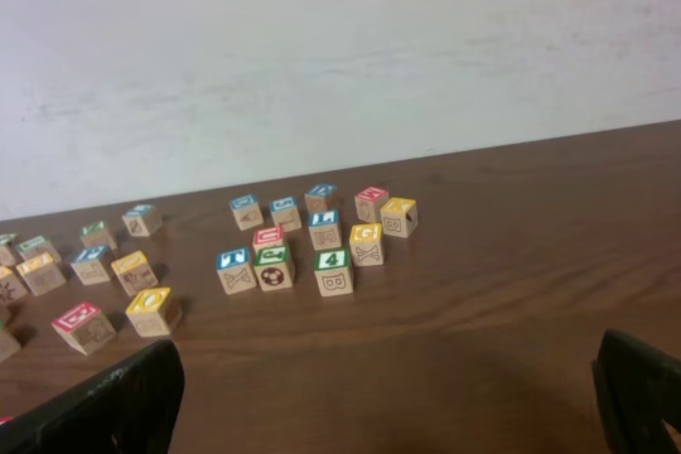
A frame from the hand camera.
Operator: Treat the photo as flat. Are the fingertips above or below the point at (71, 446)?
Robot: In the photo, the fingertips are above the point at (71, 446).
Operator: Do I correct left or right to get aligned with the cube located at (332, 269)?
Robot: Hmm, left.
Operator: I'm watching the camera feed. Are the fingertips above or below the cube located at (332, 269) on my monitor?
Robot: The fingertips appear below the cube located at (332, 269) in the image.
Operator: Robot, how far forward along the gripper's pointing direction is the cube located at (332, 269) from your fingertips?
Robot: 24.1 centimetres from the fingertips.
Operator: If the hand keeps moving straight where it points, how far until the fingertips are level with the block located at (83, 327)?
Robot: Around 20.1 centimetres forward.
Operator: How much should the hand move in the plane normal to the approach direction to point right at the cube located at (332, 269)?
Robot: The gripper should go 4.4 centimetres left and 11.5 centimetres down.
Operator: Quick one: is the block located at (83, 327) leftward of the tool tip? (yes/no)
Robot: Yes.
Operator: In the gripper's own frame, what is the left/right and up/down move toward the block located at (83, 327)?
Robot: You'd move 25.1 centimetres left and 14.9 centimetres down.
